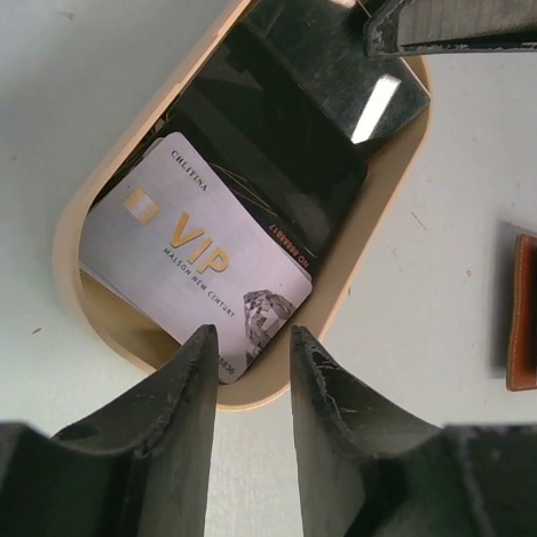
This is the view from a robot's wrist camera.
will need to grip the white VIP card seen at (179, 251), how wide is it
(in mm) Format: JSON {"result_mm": 54}
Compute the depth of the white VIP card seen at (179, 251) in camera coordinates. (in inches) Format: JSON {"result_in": 6.9}
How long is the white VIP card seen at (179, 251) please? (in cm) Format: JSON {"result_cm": 8.2}
